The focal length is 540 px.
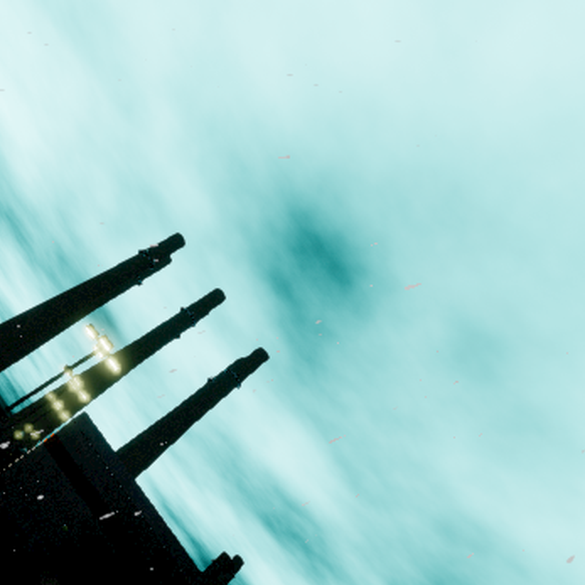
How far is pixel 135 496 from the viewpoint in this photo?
151 ft

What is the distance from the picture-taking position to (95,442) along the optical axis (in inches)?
1798

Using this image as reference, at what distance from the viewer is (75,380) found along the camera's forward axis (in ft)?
115

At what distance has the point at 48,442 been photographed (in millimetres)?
44377

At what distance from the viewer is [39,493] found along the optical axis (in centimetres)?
4358

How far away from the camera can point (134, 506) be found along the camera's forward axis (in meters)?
45.9
